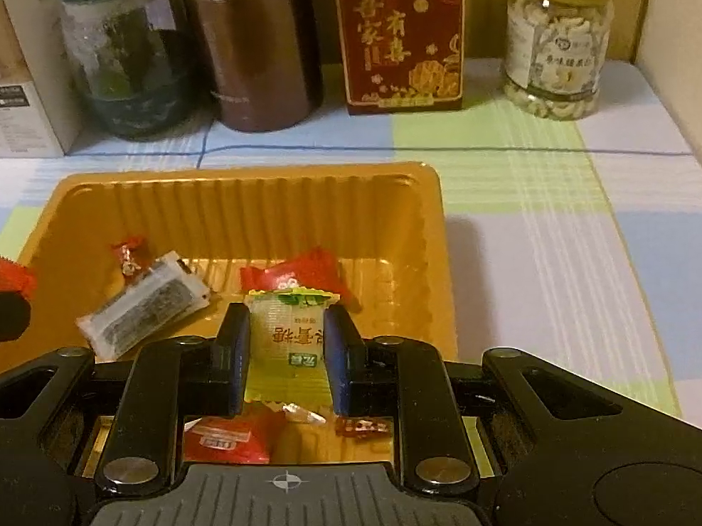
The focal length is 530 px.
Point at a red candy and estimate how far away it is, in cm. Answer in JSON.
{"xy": [288, 274], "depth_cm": 33.0}
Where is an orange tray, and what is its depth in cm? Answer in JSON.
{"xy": [245, 196], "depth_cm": 35.1}
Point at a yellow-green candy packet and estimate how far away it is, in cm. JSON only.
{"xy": [288, 338], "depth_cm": 12.7}
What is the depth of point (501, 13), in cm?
48.3
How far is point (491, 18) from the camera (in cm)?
48.8
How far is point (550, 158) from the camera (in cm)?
40.8
